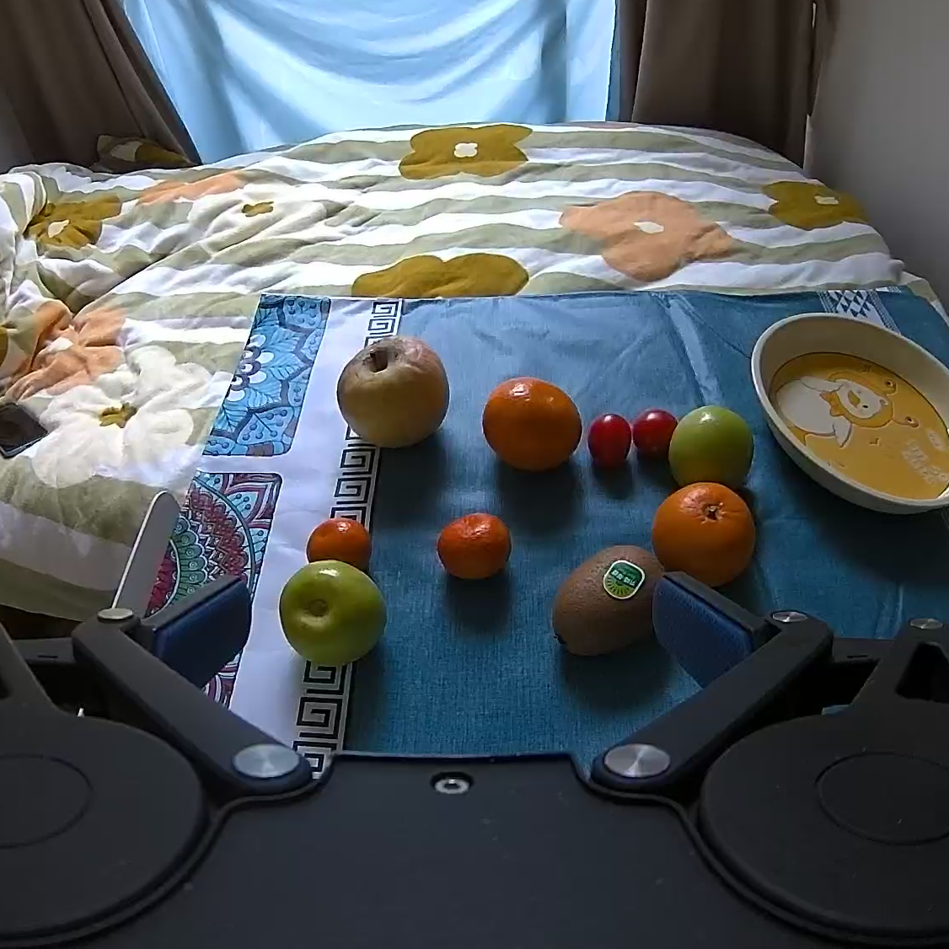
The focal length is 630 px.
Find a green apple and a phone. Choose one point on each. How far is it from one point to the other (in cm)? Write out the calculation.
Green apple: at (334, 616), depth ~ 29.0 cm
Phone: at (6, 426), depth ~ 76.3 cm
Difference in the image plane ~ 61.4 cm
Depth difference = 76.3 - 29.0 = 47.3 cm
Straight-line distance = sqrt(difference in the image plane**2 + depth difference**2) = sqrt(61.4**2 + 47.3**2) = 77.5 cm
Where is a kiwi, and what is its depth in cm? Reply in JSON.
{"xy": [600, 608], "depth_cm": 29.5}
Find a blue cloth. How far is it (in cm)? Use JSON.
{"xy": [277, 34], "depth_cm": 139.3}
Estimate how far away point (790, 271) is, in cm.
88.9
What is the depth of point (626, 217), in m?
1.01
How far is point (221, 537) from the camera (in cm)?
37.9
